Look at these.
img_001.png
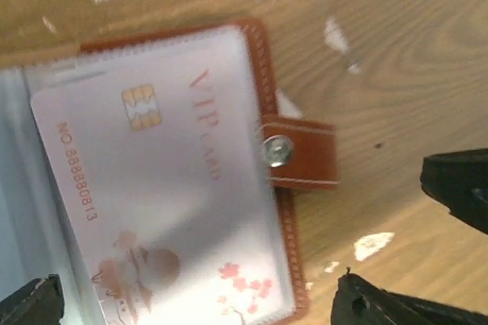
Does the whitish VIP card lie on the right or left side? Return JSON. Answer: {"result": "left"}
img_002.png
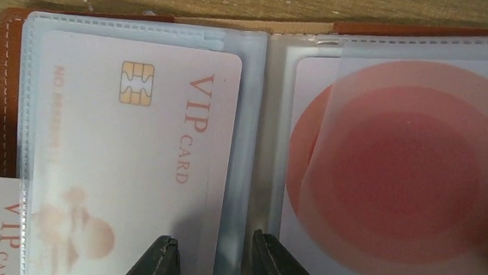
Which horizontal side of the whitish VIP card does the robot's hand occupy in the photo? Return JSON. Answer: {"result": "right"}
